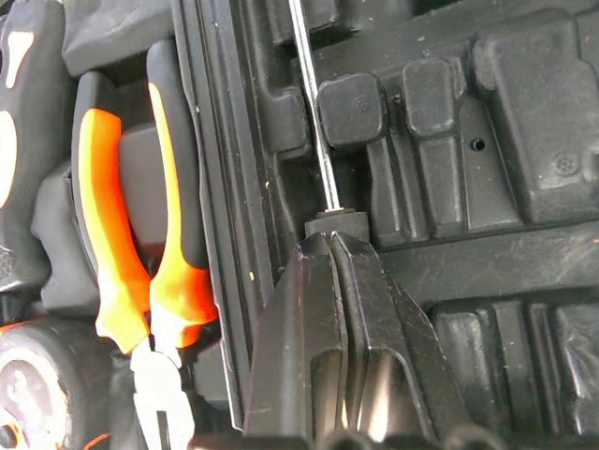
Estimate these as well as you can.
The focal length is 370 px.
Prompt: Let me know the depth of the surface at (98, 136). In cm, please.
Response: Approximately 13 cm.

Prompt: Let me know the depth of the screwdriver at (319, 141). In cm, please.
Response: Approximately 11 cm.

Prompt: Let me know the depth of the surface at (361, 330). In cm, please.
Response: Approximately 6 cm.

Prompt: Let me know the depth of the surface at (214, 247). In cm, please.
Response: Approximately 11 cm.

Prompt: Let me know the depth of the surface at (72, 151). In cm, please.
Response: Approximately 13 cm.

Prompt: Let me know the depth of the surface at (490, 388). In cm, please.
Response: Approximately 10 cm.

